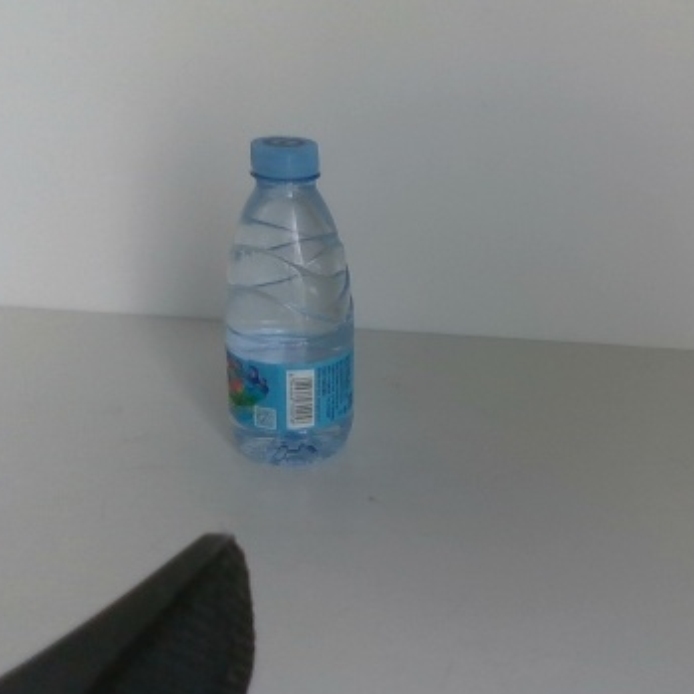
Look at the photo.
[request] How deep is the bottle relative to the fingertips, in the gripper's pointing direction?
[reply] Approximately 34.1 cm
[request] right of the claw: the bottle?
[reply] No
